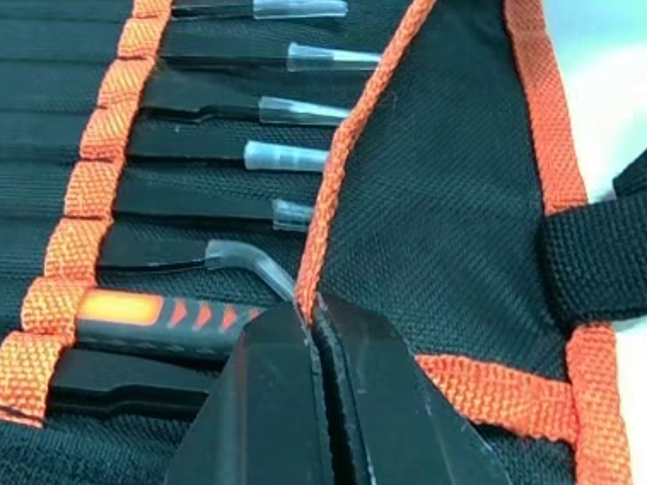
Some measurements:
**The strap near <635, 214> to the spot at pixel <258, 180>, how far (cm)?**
around 7 centimeters

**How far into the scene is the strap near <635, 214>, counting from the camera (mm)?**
around 127 millimeters

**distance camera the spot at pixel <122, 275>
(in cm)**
around 12 centimeters

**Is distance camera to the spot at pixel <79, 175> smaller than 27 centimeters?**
yep

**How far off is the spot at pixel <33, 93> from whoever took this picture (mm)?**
around 154 millimeters

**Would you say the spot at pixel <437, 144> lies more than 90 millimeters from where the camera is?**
yep

